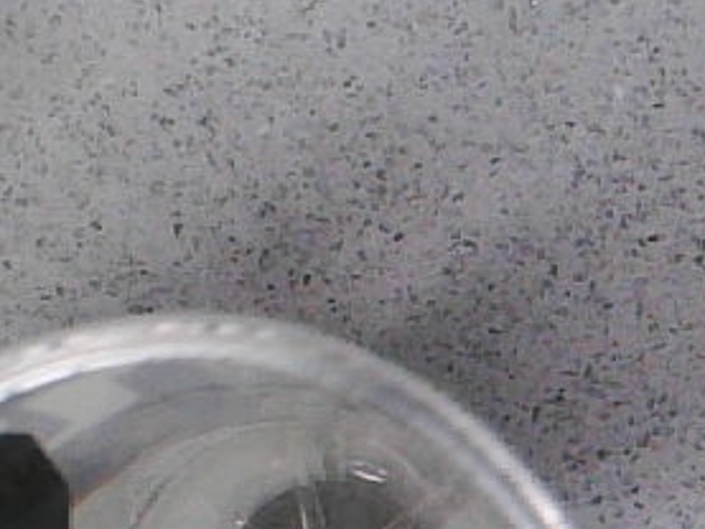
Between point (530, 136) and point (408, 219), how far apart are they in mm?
38

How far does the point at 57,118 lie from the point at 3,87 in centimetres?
1.6

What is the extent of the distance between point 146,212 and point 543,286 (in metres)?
0.102

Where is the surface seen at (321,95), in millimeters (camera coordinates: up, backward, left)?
(44, -322, 8)

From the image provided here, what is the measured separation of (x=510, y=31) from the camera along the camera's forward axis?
32.3 centimetres

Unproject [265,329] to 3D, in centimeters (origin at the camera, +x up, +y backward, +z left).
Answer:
(-1.6, -31.1, 2.1)

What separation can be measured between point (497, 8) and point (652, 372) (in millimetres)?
102

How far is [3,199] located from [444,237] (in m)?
0.112

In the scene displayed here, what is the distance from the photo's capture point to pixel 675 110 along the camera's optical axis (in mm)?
317

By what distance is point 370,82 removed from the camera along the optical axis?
0.322 m

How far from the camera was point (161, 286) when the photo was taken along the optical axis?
0.315 metres

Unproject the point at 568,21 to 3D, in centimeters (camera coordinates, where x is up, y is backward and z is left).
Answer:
(6.4, -32.2, -5.7)

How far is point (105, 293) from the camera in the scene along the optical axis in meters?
0.315

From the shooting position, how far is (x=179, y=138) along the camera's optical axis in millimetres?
322

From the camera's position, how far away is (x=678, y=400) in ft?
0.998

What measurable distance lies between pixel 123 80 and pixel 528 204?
109mm

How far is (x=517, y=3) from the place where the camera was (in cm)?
32.4

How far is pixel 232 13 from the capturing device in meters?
0.327
